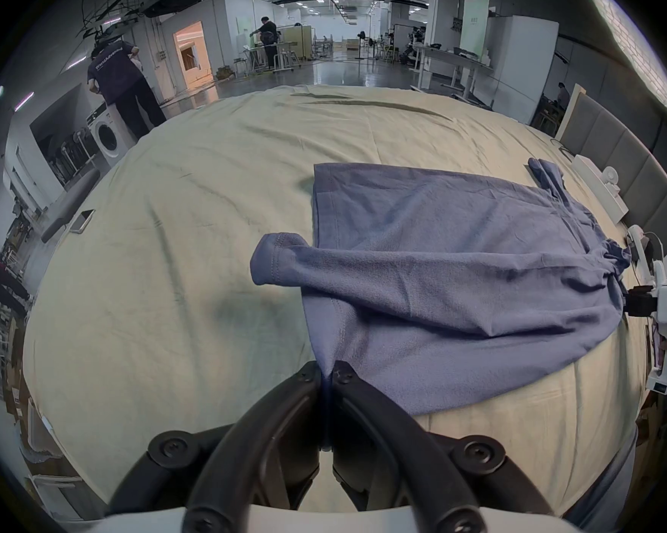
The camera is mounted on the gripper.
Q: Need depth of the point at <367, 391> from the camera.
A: The depth is 74 mm.
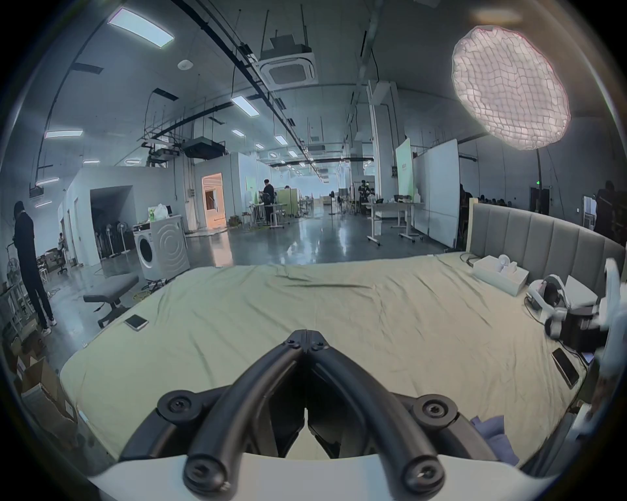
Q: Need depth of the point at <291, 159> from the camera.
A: The depth is 7130 mm.
